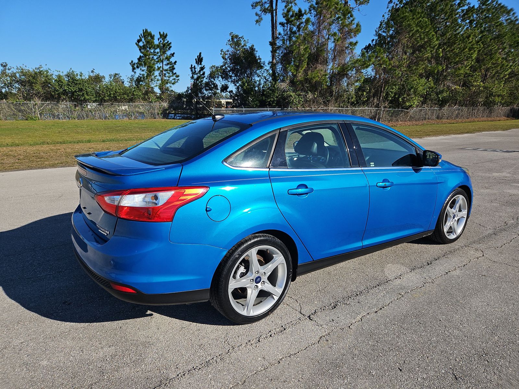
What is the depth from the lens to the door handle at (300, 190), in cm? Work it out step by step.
Edges: (287, 193), (313, 188)
True size across the line of sight ~ 17.8 cm
Size in the image = sqrt((313 - 287)**2 + (193 - 188)**2) = 26 px
Focal length ~ 340 px
Distance from the camera = focal length * true size / size in the image = 340 * 17.8 / 26 = 232.8 cm
